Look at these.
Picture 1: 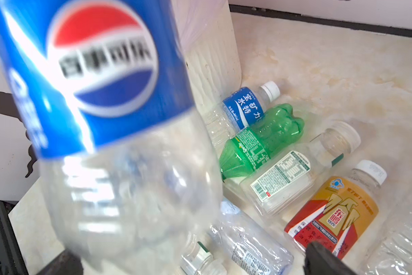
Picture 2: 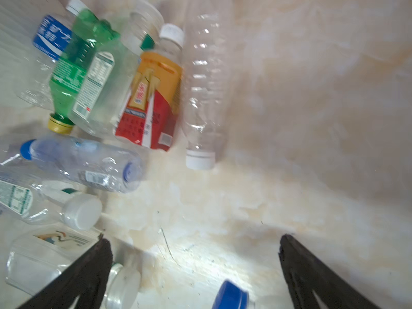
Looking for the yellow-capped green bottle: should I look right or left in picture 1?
right
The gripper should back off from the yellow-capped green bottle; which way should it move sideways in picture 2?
right
